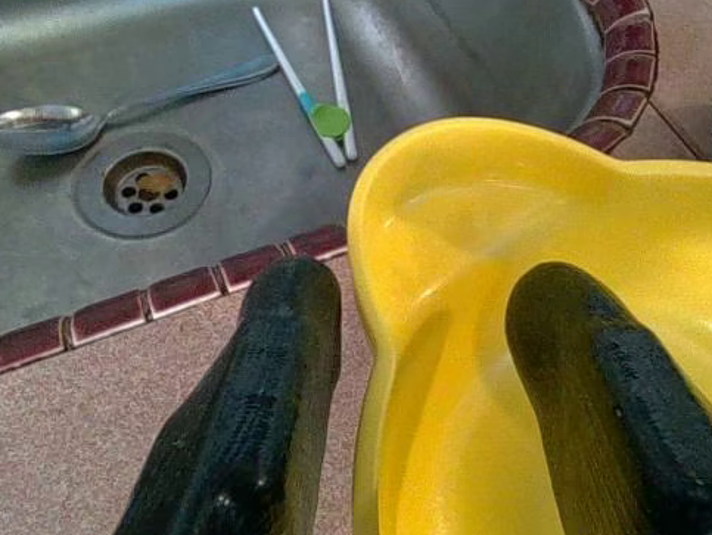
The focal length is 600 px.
Query: Which of point column 227, row 404 and the bowl seen at column 643, row 267 is at the front, depth-wise?
Result: point column 227, row 404
Query: From where the camera is, is point column 158, row 338 the more distant one compared to point column 243, row 236? (yes/no)
Result: no
Query: If you measured straight from the bowl seen at column 643, row 267 to point column 639, row 416 with a ruler, what would you get?
Result: approximately 74 millimeters
Query: What's farther from the viewpoint: point column 438, row 56 or point column 599, row 233?
Result: point column 438, row 56
Query: How far into the scene is point column 555, row 336, counting from the camera?
Result: approximately 88 millimeters
Query: Estimate how far from the lens point column 639, row 416 is.
Result: approximately 63 millimeters
